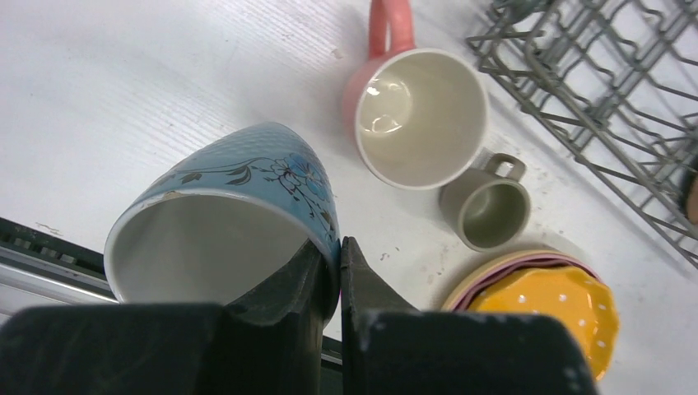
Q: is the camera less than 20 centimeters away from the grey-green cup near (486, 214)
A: no
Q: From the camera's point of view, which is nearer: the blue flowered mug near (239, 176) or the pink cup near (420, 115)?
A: the blue flowered mug
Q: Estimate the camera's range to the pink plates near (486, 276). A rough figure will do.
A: roughly 34 centimeters
